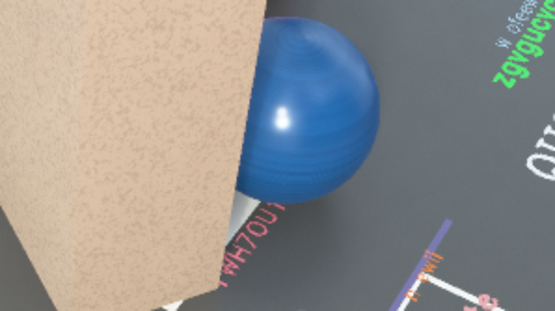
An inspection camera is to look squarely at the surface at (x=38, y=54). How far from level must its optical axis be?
About 0 deg.

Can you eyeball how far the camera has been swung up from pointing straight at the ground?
About 47 deg.

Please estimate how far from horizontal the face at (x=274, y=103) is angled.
About 47 deg.

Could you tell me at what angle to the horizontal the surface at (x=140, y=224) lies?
About 90 deg.

